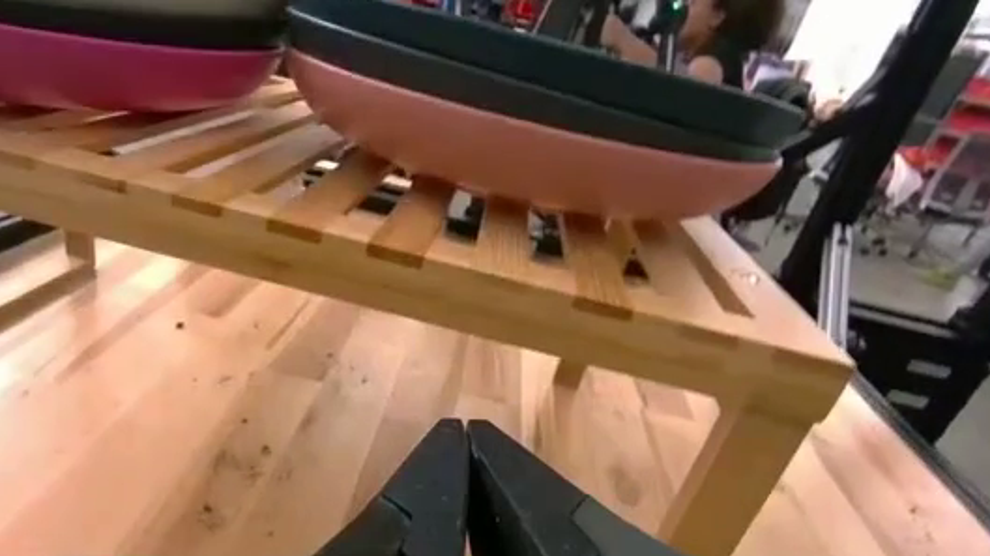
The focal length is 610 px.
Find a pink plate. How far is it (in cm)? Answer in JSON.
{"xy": [558, 169], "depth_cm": 18.6}
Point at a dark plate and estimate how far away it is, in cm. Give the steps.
Pixel: (384, 62)
Opposite edges: (291, 32), (729, 160)
Size in pixels = sqrt((729 - 291)**2 + (160 - 32)**2) = 456 px
Physical size ~ 14.8 cm
Depth = focal length * physical size / size in pixels = 610 * 14.8 / 456 = 19.8 cm
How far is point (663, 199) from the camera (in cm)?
19.3
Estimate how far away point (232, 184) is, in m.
0.185
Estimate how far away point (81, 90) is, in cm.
19.5
